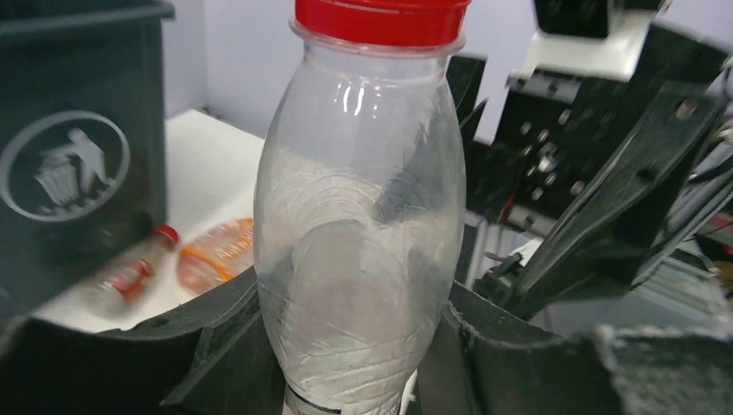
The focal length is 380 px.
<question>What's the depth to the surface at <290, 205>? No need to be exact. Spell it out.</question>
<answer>Seven centimetres.</answer>
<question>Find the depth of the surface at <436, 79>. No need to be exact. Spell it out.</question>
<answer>Seven centimetres.</answer>
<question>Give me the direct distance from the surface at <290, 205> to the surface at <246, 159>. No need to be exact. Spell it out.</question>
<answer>Seventy-eight centimetres.</answer>
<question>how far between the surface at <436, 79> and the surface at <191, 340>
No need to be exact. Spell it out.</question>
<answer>Six centimetres.</answer>
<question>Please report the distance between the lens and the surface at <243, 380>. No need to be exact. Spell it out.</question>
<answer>Eight centimetres.</answer>
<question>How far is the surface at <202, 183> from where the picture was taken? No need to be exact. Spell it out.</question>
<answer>Seventy-two centimetres.</answer>
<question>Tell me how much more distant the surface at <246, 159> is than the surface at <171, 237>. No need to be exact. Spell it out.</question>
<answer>Twenty-four centimetres.</answer>
